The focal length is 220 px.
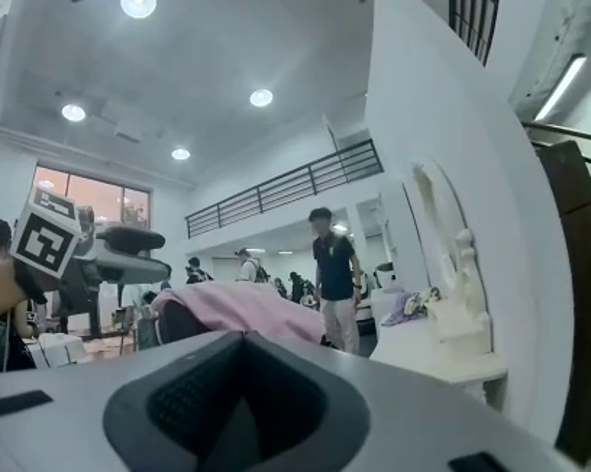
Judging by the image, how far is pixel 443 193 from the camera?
32.20 inches

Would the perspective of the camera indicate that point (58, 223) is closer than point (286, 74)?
Yes

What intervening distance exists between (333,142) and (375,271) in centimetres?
284.2

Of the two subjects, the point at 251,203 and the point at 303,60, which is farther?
the point at 251,203

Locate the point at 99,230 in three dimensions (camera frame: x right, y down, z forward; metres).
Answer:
(-0.264, -0.004, 0.224)

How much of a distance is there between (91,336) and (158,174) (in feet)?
15.724

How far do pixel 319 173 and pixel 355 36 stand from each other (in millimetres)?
3029

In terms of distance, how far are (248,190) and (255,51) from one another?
10.372 feet

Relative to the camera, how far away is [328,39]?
3563mm

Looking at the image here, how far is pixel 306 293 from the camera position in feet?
14.737

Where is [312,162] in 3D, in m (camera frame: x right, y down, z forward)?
(0.399, -1.605, 4.736)

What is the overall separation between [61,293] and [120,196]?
655.7 centimetres

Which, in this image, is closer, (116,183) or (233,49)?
(233,49)

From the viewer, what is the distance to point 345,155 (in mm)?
4591

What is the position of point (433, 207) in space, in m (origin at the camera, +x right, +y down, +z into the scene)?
(0.806, -0.153, 1.208)

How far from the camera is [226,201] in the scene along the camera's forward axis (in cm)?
566.4

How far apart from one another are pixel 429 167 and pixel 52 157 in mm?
6960

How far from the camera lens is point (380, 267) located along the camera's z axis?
3.696 metres

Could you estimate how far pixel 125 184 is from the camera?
4.827 meters

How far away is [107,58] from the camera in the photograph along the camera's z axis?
96.68 inches

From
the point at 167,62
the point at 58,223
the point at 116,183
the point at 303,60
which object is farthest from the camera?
the point at 116,183

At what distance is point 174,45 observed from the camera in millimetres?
2855

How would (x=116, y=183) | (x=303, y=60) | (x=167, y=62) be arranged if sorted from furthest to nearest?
(x=116, y=183) > (x=303, y=60) > (x=167, y=62)
